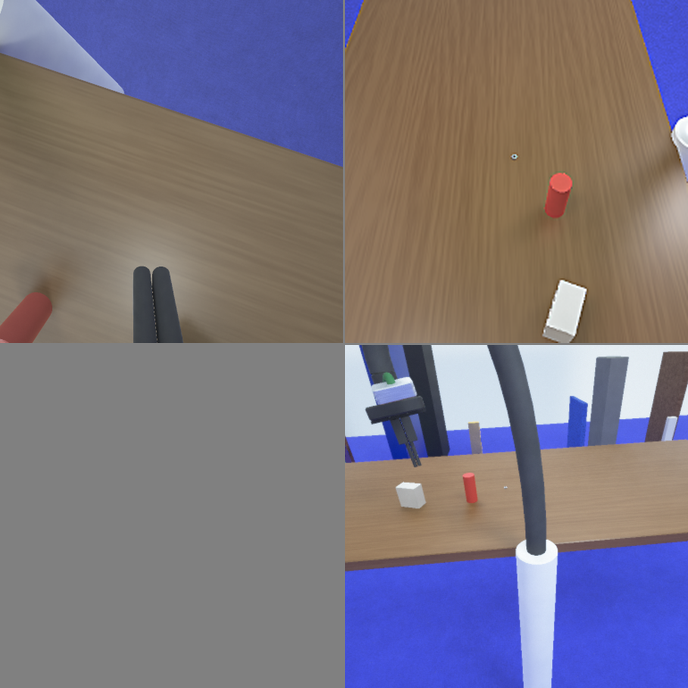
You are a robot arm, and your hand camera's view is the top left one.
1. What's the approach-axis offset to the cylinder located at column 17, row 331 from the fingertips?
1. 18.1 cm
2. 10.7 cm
2
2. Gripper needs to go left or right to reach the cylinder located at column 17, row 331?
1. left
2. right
1
